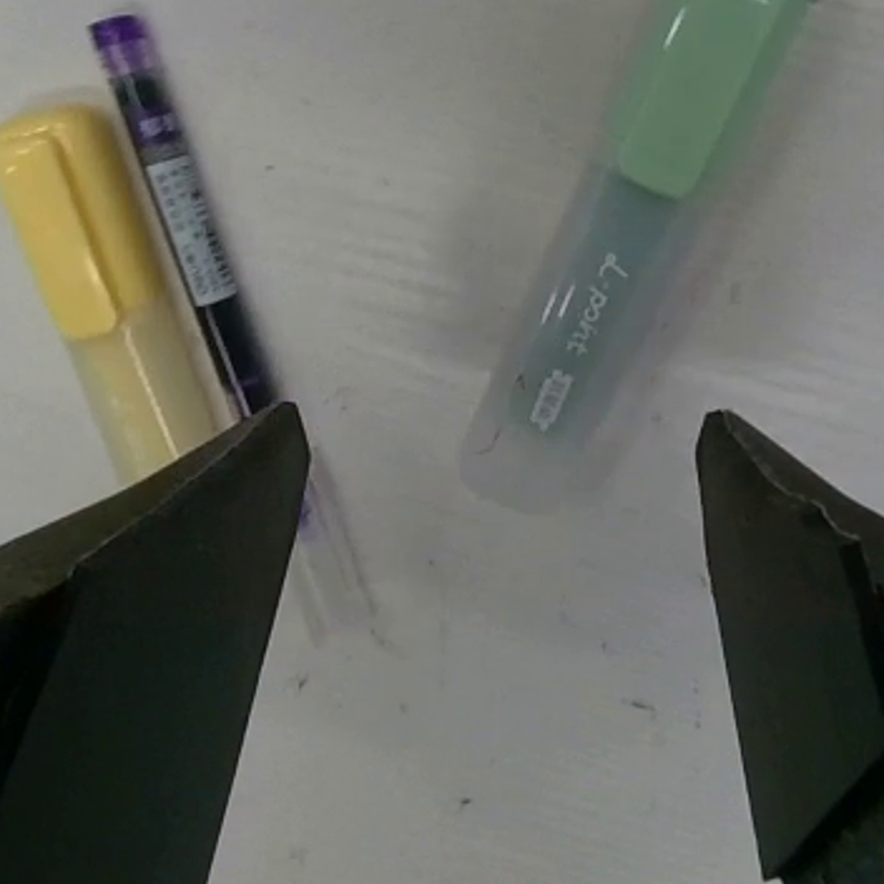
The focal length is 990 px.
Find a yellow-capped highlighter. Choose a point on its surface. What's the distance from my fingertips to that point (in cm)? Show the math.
Where the fingertips would meet: at (499, 431), depth ≈ 14.9 cm
Yellow-capped highlighter: at (56, 156), depth ≈ 18.6 cm
Forward = object depth - fingertip depth = 18.6 - 14.9 = 3.7 cm
Right of the fingertips ≈ -8.6 cm
Down from the fingertips ≈ -4.8 cm
Straight-line distance = √(forward² + right² + down²) = √(3.7² + (-8.6)² + (-4.8)²) = 10.5 cm
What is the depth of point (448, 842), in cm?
25.1
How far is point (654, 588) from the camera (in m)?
0.217
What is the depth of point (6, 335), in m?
0.216
